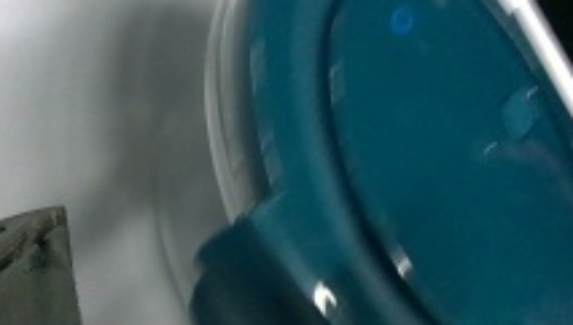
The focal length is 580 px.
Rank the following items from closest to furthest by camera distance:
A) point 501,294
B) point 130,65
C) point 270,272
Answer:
point 270,272
point 501,294
point 130,65

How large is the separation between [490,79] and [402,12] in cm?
3.6

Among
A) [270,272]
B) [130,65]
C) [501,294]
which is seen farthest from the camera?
[130,65]

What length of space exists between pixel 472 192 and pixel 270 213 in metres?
0.06

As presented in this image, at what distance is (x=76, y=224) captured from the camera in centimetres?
14.4

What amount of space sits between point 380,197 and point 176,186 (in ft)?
0.24

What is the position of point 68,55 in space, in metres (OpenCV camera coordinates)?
(-0.058, -0.029, 0.161)

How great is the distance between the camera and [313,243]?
97 mm

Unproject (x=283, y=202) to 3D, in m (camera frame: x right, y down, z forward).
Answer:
(0.000, 0.007, 0.097)

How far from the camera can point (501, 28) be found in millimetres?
179

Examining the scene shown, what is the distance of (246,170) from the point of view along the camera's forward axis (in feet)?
0.33

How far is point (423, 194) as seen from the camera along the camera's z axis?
12.1 centimetres

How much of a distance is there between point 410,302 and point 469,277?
0.02 metres

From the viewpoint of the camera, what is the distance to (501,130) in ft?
0.51

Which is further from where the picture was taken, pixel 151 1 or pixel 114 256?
pixel 151 1

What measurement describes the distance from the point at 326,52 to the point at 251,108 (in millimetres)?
26

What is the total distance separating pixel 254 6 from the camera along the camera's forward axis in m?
0.11

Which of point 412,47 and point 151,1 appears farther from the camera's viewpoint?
point 151,1

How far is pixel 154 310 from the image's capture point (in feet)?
0.49

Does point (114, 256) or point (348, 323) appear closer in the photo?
point (348, 323)

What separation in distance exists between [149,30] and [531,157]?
0.12 meters

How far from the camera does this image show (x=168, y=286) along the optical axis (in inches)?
6.03

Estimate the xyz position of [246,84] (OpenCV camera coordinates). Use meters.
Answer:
(-0.007, -0.013, 0.103)
